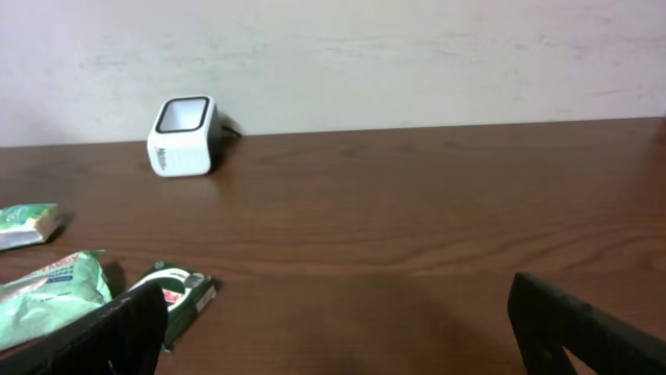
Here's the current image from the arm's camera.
To spot the dark green Zam-Buk ointment box @ (188, 288) near the end of an edge-to-edge sweep of the photo, should the sweep begin at the right or left edge?
right
If someone looks at a mirrored copy of this photo, which side, left or right, should they search for the dark green Zam-Buk ointment box @ (188, 288)?
right
Would the pale green packet @ (60, 292) be left of centre in a horizontally flipped copy of this image?
no
